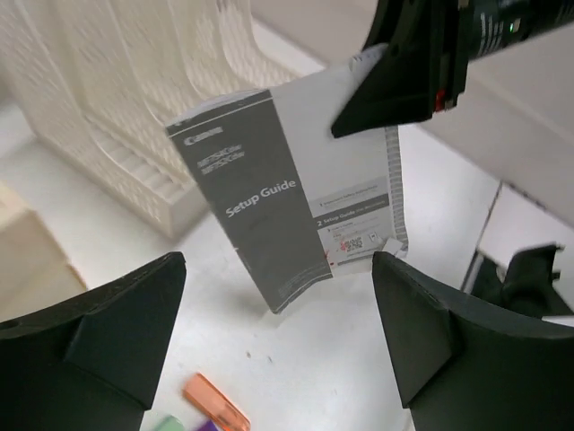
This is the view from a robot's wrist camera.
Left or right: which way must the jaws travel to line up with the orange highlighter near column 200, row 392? left
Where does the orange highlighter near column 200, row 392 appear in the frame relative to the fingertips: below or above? below
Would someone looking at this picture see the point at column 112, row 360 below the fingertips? yes
